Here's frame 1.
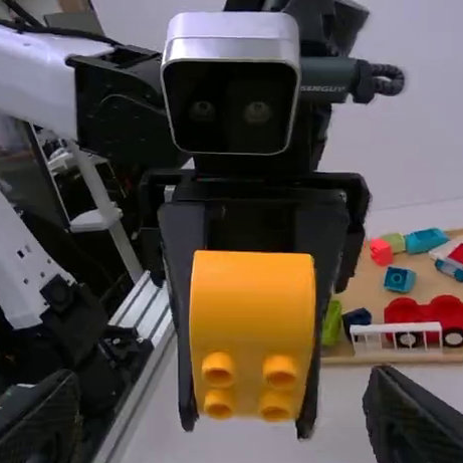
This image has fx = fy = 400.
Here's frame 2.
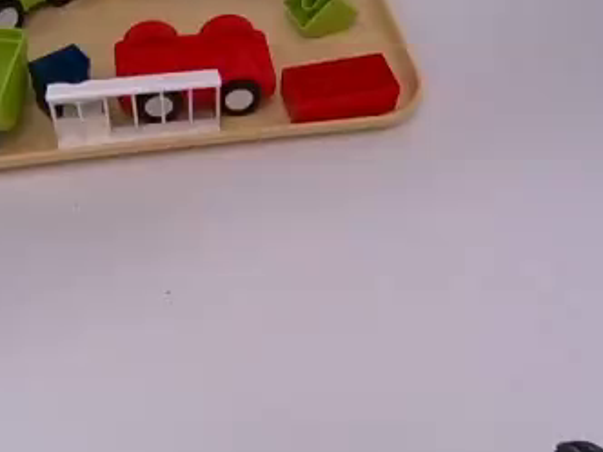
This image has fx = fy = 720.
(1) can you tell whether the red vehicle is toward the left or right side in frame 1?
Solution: right
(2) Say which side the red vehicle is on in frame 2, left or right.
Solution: left
